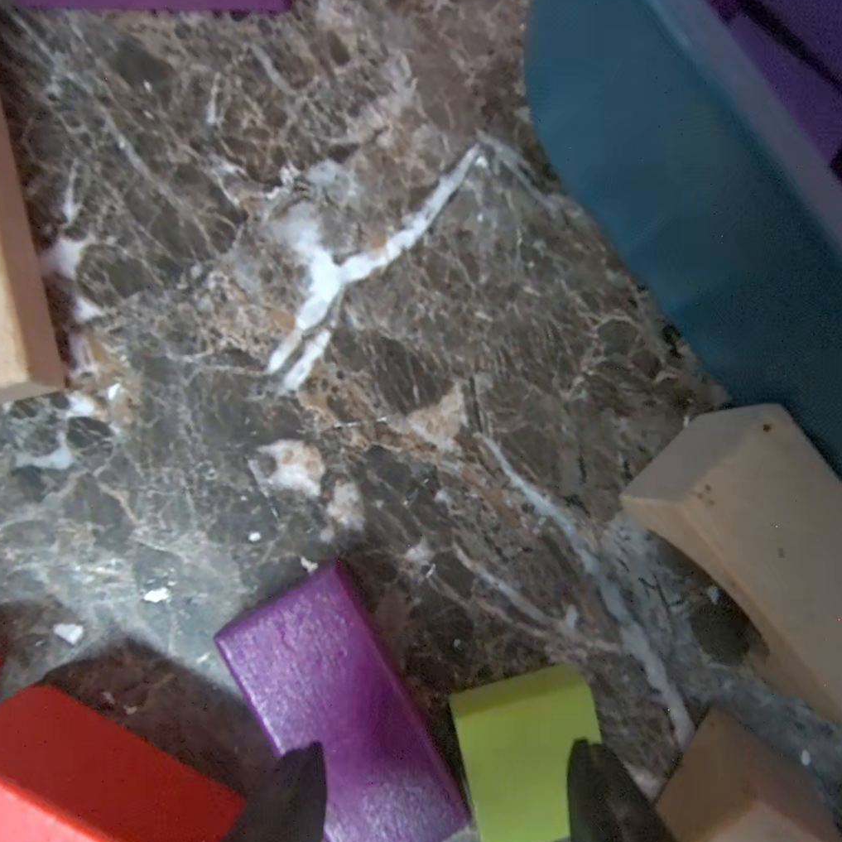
On which side, left or right, of the fingers is the tan block at (740, 805)? Answer in JSON. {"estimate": "right"}
the depth at the tan block at (740, 805) in meters? Round it. Answer in JSON. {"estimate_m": 0.12}
Self-check: in my camera frame, up or down to aim at the tan block at (740, 805)? Answer in JSON. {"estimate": "down"}
